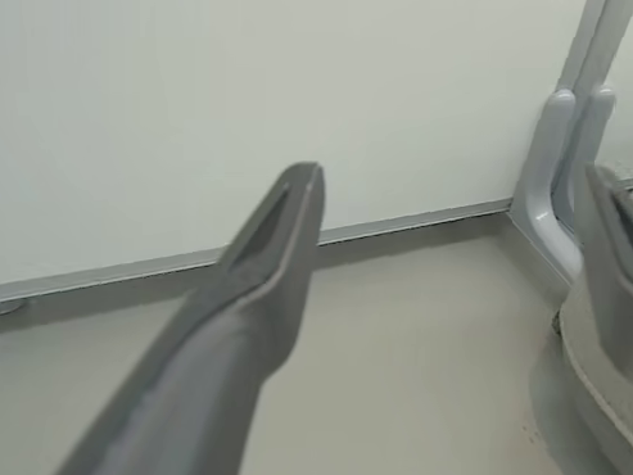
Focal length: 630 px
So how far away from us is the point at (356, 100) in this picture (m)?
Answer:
0.600
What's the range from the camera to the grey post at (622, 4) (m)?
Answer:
0.637
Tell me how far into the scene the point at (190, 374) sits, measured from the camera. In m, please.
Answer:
0.075
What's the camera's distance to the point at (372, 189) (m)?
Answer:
0.688
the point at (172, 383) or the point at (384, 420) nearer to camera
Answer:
point at (172, 383)
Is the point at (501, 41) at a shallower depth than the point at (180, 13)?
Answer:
No.
